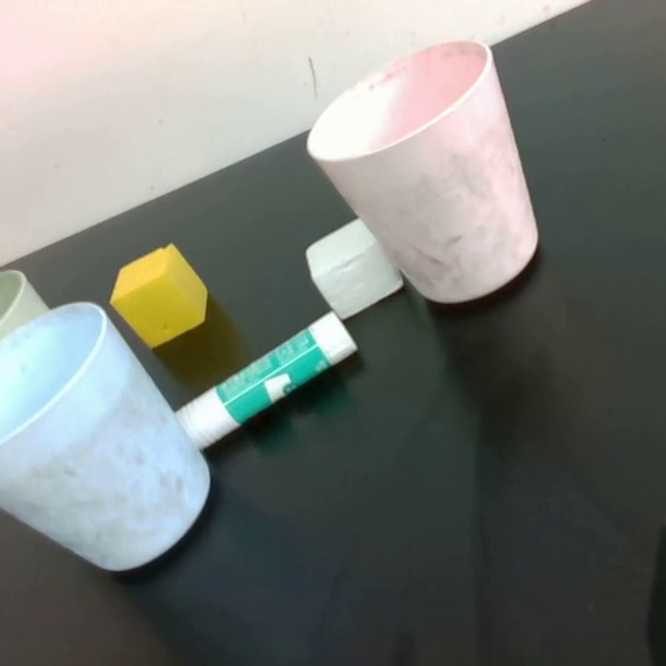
I'd like the real length of the green label, please. 45 mm end to end.
Is the pink cup more than 200 mm wide, edge to edge? True or false? false
Looking at the picture, what's the actual width of the green label? About 18 mm, judging by the image.
Report the point-to-point distance between the green label at column 296, row 361 and the pink cup at column 416, row 146. Looks like 103 mm.
Tell me: the green label or the pink cup, which is nearer the camera? Pretty sure it's the pink cup.
The pink cup: how long? Best guess, 102 mm.
